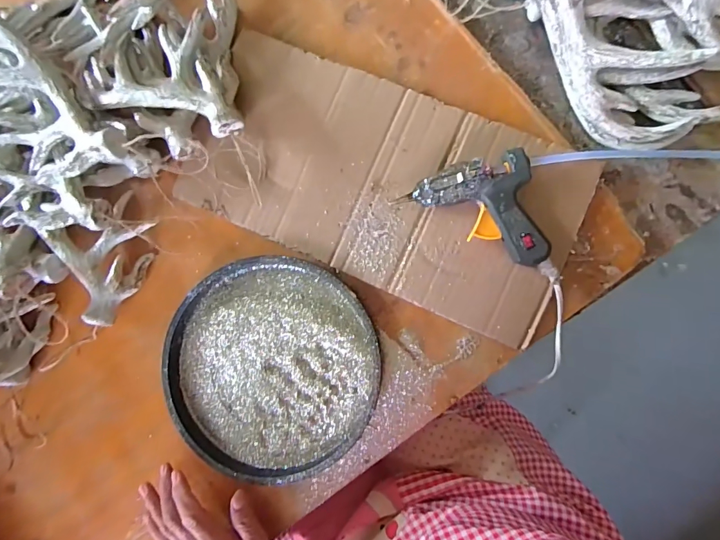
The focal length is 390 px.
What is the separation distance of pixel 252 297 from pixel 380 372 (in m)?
0.163

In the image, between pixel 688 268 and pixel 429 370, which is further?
pixel 688 268

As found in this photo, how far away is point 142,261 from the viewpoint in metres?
0.450

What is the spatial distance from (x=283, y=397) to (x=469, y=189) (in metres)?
0.291

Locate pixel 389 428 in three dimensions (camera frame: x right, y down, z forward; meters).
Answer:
(0.031, 0.168, 0.416)

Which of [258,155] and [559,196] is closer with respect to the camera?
[559,196]

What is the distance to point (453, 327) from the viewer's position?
0.412 meters

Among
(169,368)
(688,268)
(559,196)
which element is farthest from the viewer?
(688,268)

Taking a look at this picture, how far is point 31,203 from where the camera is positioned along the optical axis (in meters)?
0.437

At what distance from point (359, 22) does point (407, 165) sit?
17.7cm

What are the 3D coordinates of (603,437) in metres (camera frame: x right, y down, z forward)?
(0.645, 0.442, 1.036)

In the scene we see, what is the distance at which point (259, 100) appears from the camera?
0.443 m

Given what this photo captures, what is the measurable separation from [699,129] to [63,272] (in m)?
0.696

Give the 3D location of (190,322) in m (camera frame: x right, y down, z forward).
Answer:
(-0.191, 0.059, 0.441)

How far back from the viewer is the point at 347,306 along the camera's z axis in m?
0.422

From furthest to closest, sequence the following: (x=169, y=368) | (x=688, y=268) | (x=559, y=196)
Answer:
(x=688, y=268)
(x=169, y=368)
(x=559, y=196)

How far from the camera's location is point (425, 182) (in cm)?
38.6

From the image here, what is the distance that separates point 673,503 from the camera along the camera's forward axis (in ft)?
3.079

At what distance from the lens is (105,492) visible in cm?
45.8

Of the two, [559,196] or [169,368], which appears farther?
[169,368]

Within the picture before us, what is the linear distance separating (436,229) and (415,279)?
0.187 feet

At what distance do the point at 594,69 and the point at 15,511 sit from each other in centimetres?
81.1

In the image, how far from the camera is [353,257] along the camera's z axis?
42.1cm
